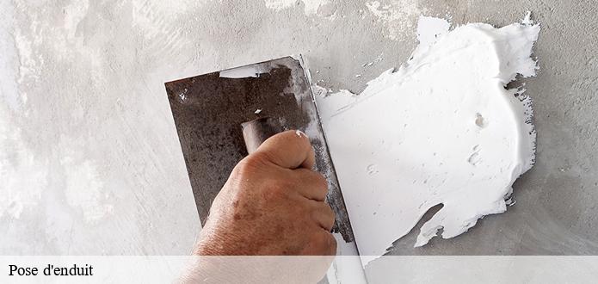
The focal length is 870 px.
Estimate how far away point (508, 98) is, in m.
0.791
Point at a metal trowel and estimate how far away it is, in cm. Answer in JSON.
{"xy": [258, 119], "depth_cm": 84.1}
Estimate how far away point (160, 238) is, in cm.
99.9
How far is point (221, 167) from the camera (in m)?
0.842
